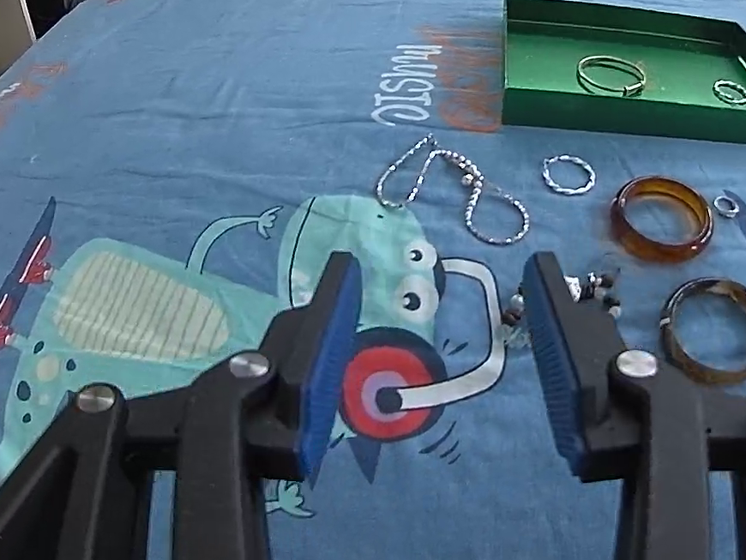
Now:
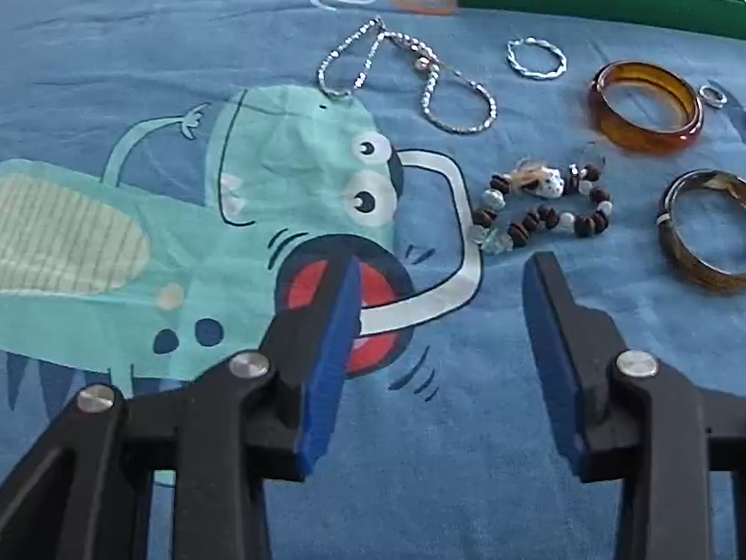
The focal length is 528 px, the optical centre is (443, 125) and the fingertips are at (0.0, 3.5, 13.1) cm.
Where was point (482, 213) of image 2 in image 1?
[509, 314]
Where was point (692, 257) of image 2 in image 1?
[686, 356]
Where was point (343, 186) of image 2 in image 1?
[394, 287]
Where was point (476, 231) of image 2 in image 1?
[503, 329]
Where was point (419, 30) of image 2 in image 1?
[467, 147]
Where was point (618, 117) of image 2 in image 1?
[635, 231]
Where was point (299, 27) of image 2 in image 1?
[361, 141]
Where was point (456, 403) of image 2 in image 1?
[473, 467]
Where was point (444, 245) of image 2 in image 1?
[475, 340]
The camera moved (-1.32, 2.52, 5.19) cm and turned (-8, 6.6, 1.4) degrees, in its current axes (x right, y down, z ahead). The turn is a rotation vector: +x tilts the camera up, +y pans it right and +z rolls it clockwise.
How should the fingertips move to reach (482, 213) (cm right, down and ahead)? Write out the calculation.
Match in image 1: (509, 314)
Lens distortion: too large to triangulate
Depth ~ 25.5 cm
Right of the camera = (x - centre x) * depth / focal length = (482 - 443) * 25.5 / 528 = 1.9 cm
Down from the camera = (y - centre y) * depth / focal length = (213 - 125) * 25.5 / 528 = 4.2 cm
From the fingertips = (right, down, depth) - fingertips = (1.9, 4.2, 25.5) - (0.0, 3.5, 13.1) = (1.9, 0.7, 12.4) cm
Would closing now pinch that exact spot? no
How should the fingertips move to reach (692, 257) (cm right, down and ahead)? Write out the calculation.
Match in image 1: (686, 356)
Lens distortion: too large to triangulate
Depth ~ 23.2 cm
Right of the camera ~ 12.2 cm
Down from the camera ~ 6.4 cm
From the fingertips = (right, down, depth) - fingertips = (12.2, 6.4, 23.2) - (0.0, 3.5, 13.1) = (12.2, 2.9, 10.1) cm
Would closing now pinch that exact spot? no
